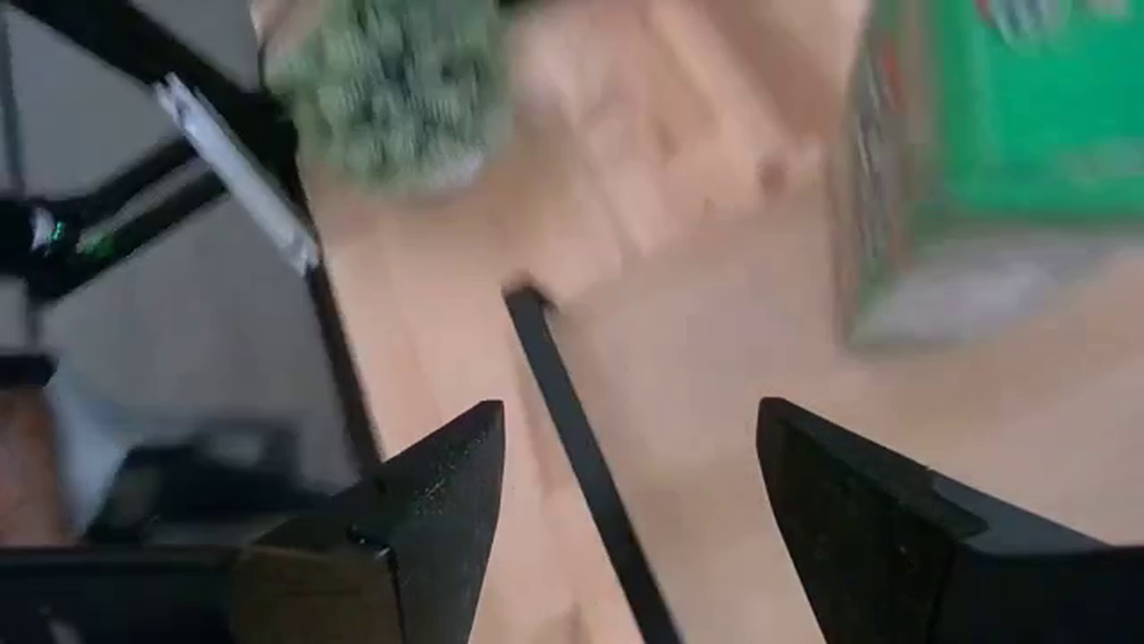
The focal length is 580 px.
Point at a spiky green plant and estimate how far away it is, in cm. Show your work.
Position in the image: (390, 81)
Edges: (279, 95), (506, 95)
Apparent span = 506 − 279 = 227 px
Actual span ≈ 13.7 cm
Depth = focal length × actual span / apparent span = 580 × 13.7 / 227 = 35.0 cm
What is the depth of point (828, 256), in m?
0.225
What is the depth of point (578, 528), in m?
0.361
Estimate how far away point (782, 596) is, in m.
0.202
